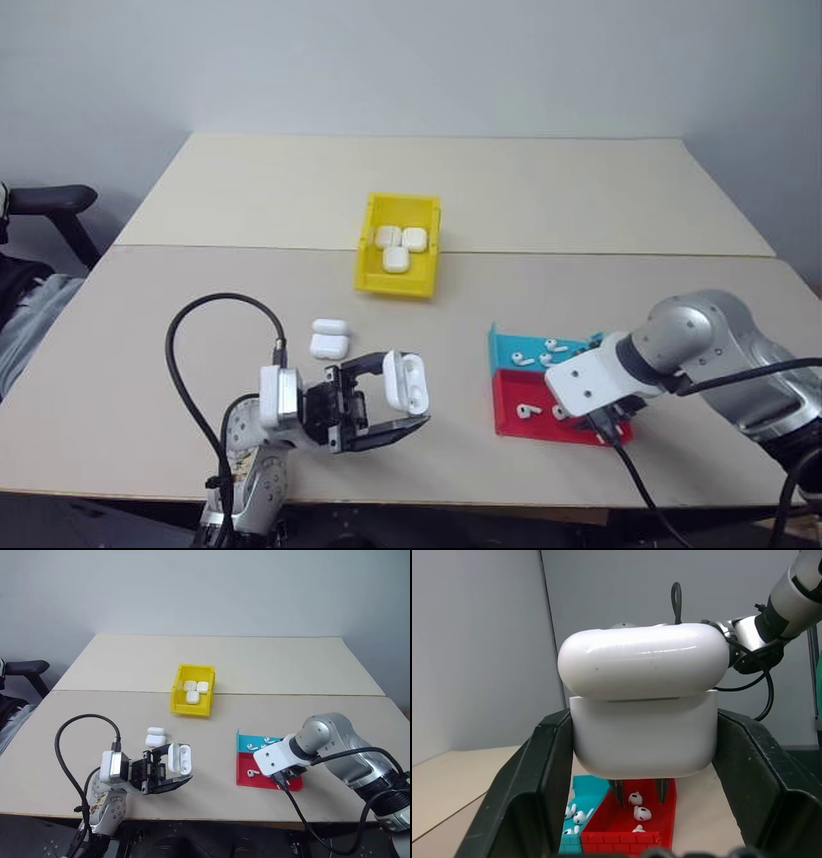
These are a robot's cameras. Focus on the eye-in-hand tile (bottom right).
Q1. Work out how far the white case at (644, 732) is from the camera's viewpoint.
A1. about 8.7 centimetres

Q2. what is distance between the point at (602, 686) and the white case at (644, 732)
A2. about 2.2 centimetres

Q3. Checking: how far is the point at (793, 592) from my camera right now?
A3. about 28.5 centimetres

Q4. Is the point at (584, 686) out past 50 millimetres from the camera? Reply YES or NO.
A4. YES

